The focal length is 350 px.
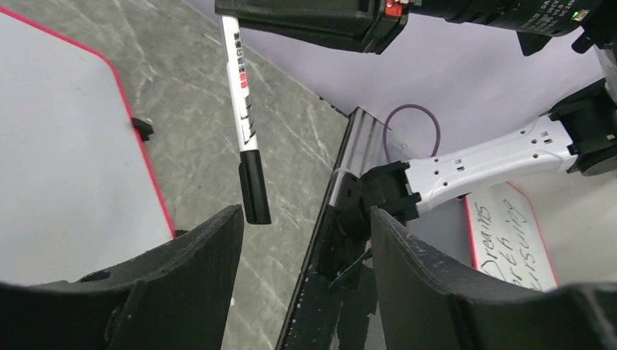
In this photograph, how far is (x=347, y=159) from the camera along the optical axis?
65.0 centimetres

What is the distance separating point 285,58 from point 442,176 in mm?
405

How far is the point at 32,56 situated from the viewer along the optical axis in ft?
1.138

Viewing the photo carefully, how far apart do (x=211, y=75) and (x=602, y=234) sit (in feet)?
4.089

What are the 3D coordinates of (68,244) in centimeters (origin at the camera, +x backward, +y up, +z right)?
(-28.6, -5.6, -19.4)

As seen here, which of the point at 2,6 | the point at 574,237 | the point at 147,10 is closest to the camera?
the point at 2,6

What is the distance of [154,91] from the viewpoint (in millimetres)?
507

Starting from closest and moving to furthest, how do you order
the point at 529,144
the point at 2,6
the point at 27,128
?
1. the point at 27,128
2. the point at 529,144
3. the point at 2,6

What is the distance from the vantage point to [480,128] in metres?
0.710

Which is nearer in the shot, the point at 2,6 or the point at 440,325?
the point at 440,325

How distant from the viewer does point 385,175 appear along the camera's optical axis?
0.459m

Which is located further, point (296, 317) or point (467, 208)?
point (467, 208)

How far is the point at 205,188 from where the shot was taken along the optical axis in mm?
474

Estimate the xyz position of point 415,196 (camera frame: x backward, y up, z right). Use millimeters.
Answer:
(-436, -26, 135)

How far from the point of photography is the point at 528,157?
0.404 metres

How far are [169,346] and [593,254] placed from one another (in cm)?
147.7

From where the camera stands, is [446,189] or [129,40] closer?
[446,189]

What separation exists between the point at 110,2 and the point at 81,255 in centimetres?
43.4

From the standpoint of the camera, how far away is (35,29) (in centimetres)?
36.9

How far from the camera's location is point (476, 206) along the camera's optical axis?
0.787m

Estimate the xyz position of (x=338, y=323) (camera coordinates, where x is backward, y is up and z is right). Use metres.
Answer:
(-0.473, -0.202, 0.042)

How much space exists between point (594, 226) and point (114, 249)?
1298 millimetres

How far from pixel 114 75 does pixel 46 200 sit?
0.218 metres
